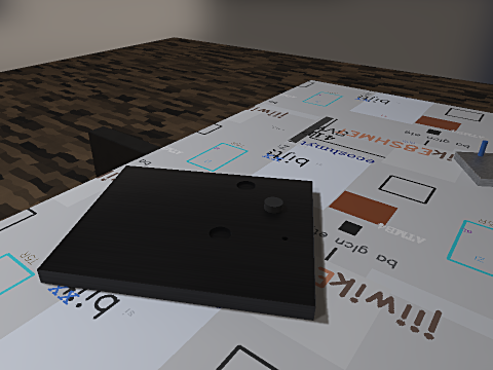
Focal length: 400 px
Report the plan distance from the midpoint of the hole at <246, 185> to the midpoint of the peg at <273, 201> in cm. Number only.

4.8

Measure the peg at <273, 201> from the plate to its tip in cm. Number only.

0.7

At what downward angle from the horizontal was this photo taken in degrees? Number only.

30

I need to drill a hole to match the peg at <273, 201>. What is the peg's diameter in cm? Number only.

1.7

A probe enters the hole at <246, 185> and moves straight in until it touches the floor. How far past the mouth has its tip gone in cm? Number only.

0.4

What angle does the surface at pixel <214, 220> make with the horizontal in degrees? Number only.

0

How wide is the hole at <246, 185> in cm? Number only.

1.9

